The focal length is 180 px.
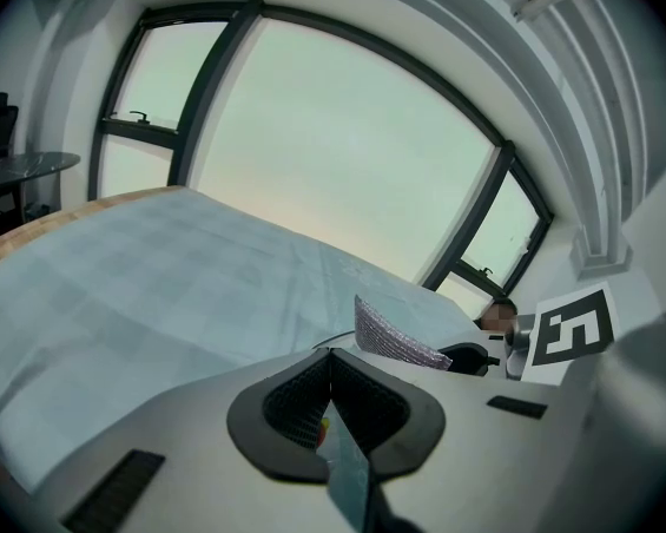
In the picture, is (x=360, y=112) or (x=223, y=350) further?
(x=360, y=112)

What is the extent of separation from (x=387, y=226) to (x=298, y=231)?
0.52 metres

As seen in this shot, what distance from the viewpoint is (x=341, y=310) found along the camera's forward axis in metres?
0.35

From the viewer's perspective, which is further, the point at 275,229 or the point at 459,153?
the point at 459,153

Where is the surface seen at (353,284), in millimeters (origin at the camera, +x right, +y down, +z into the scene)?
(55, 50, 480)

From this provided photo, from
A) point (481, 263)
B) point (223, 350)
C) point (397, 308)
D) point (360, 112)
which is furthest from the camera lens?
point (481, 263)

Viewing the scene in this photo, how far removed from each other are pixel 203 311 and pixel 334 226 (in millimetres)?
859

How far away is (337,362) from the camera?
0.318ft

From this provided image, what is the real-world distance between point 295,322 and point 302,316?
0.02 m

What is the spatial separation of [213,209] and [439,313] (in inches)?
34.16

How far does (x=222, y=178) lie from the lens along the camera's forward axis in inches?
32.31

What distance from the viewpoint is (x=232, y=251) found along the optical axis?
0.35 meters

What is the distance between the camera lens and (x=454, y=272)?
111.0cm

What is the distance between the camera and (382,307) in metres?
0.45

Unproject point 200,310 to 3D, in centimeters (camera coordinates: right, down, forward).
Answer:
(-17.7, 6.1, 20.3)

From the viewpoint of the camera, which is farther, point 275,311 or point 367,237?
point 367,237

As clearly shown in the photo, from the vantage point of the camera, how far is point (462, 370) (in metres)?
0.14

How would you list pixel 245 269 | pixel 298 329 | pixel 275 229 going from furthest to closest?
pixel 275 229
pixel 245 269
pixel 298 329

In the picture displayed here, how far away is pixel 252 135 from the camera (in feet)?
2.42

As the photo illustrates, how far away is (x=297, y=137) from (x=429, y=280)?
46.08 inches

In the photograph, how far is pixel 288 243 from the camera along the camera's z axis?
1.722ft

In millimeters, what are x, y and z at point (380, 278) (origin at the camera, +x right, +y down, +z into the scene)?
(169, 45, 624)

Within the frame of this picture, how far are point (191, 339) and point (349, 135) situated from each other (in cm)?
100.7
